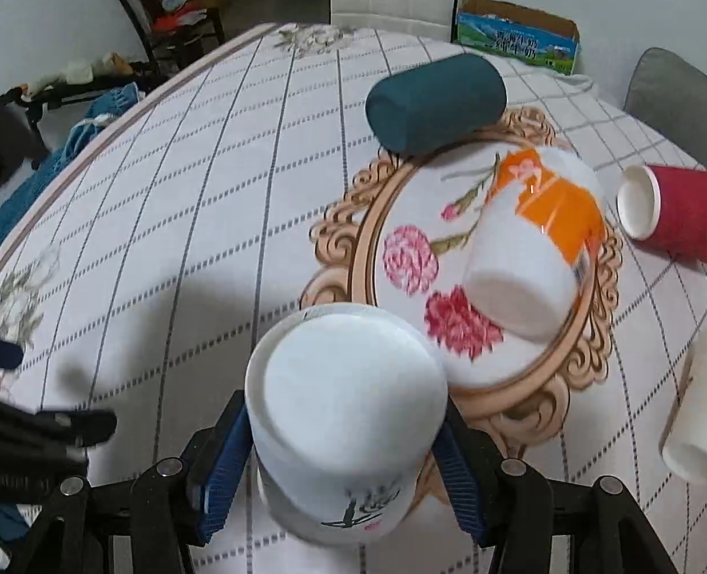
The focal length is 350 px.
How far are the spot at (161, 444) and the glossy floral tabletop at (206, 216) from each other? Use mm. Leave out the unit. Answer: 165
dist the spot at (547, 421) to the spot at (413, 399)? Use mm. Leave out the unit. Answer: 127
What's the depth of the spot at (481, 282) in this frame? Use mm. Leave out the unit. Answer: 171
